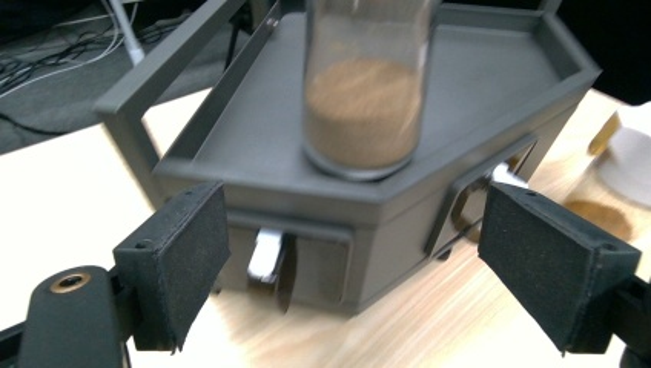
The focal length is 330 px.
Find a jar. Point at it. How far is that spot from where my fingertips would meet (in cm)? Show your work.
Where the fingertips would meet: at (354, 206), depth ≈ 11.4 cm
Jar: at (367, 49), depth ≈ 14.8 cm
Forward = object depth − fingertip depth = 14.8 − 11.4 = 3.4 cm
Right of the fingertips ≈ 0.9 cm
Down from the fingertips ≈ -6.8 cm
Distance = √(forward² + right² + down²) = √(3.4² + 0.9² + (-6.8)²) = 7.7 cm
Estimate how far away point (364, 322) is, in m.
0.23
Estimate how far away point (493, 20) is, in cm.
31.2
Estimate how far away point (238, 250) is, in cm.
18.6
